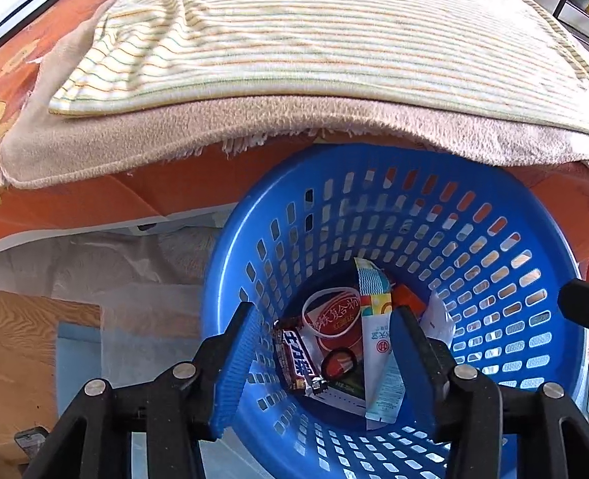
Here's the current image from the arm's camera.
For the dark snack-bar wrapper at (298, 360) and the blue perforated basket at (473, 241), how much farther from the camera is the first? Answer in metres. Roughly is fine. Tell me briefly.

Depth difference is 0.05 metres.

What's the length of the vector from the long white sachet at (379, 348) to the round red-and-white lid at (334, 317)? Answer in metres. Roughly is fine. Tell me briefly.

Best guess: 0.06 metres.

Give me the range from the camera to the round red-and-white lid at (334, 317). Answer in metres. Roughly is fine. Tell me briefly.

0.34 metres or so.

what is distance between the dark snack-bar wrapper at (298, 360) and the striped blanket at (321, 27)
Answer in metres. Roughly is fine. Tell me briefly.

The distance is about 0.29 metres.

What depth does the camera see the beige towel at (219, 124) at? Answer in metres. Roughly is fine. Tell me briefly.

Roughly 0.13 metres.

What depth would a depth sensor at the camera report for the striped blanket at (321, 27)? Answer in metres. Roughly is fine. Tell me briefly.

The striped blanket at (321, 27) sits about 0.16 metres away.

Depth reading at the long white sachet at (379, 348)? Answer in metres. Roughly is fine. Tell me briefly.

It's about 0.31 metres away.

